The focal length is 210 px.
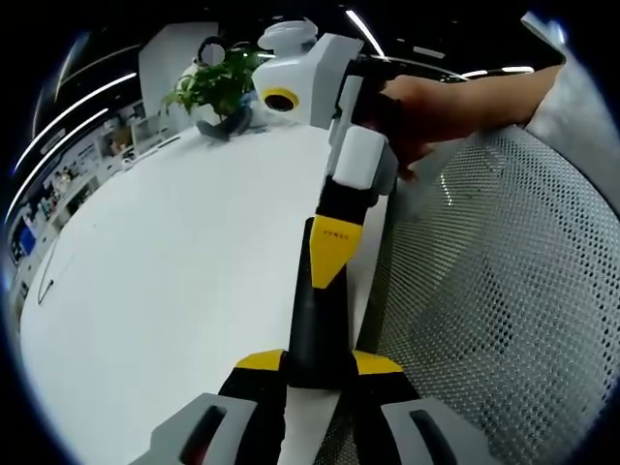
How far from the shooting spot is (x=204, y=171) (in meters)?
0.338

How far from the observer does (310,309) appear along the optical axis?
12.4 cm

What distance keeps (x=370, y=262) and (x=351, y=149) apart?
10.7cm

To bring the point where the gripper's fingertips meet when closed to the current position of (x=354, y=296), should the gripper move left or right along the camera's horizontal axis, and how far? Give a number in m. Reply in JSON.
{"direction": "right", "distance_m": 0.028}

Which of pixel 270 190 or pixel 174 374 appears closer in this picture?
pixel 174 374

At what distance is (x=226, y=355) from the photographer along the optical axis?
122 millimetres

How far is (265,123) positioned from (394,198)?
20.93 inches

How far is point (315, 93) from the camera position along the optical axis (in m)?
0.103

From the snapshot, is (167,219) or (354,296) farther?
(167,219)

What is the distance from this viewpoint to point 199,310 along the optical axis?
0.479 feet

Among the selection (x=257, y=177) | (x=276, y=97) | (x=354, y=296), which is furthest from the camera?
(x=257, y=177)

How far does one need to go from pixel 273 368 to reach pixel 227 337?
7.1 cm

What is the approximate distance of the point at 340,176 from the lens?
0.305ft

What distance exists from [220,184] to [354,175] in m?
0.276

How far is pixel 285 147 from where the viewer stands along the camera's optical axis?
15.42 inches

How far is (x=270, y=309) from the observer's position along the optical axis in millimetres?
149

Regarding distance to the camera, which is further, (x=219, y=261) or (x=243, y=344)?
(x=219, y=261)

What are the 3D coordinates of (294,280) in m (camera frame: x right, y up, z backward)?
(-0.022, -0.027, -0.167)

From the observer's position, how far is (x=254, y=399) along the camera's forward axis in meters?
0.057

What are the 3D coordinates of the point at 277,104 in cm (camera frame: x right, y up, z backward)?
(-3.1, 10.4, -12.0)

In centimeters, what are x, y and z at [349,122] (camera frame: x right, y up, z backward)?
(1.4, 6.2, -8.7)

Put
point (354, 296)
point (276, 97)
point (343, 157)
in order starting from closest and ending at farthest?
1. point (343, 157)
2. point (276, 97)
3. point (354, 296)

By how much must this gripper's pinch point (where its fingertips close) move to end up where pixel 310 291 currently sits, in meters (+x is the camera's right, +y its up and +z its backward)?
(-0.004, 0.022, -0.007)

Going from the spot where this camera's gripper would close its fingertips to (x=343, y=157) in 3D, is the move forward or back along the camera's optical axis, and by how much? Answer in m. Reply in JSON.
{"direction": "back", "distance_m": 0.034}

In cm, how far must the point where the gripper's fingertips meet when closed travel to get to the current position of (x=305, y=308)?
1.4

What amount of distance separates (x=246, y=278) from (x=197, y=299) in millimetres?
51

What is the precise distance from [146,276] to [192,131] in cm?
93.7
